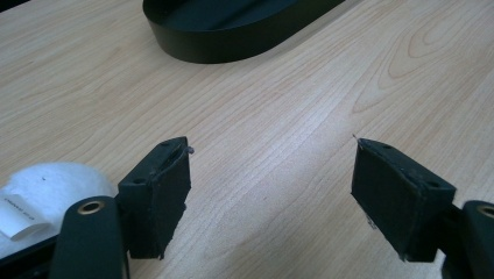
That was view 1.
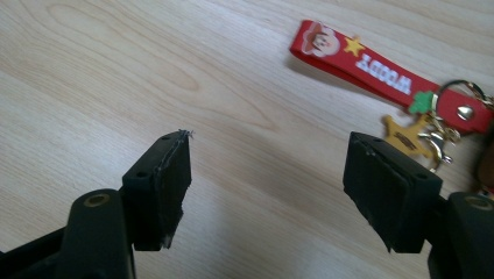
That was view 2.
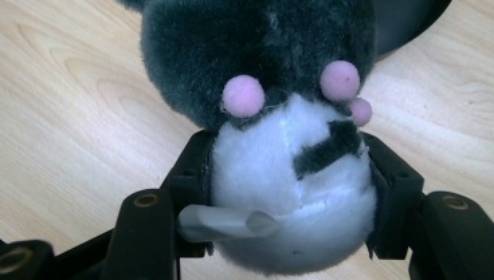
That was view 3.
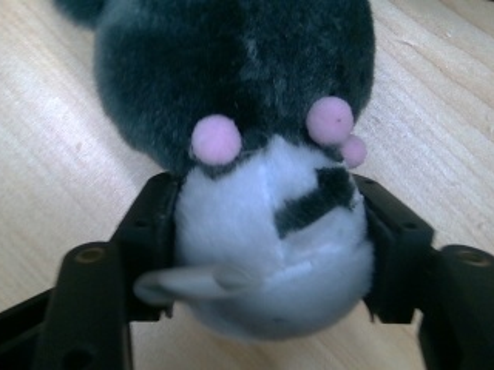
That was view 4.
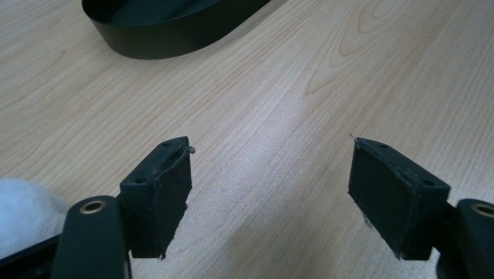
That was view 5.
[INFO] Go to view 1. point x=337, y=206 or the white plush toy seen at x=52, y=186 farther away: point x=337, y=206
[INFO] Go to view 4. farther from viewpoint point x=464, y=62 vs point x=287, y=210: point x=464, y=62
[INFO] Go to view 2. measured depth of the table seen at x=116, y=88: 5.7 in
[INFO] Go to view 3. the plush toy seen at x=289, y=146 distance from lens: 3.0 in
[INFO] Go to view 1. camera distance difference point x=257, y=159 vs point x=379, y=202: 2.9 in
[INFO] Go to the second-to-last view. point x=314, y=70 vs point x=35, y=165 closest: point x=314, y=70
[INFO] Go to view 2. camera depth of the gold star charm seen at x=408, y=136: 5.1 in
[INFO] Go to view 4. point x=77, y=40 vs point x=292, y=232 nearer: point x=292, y=232
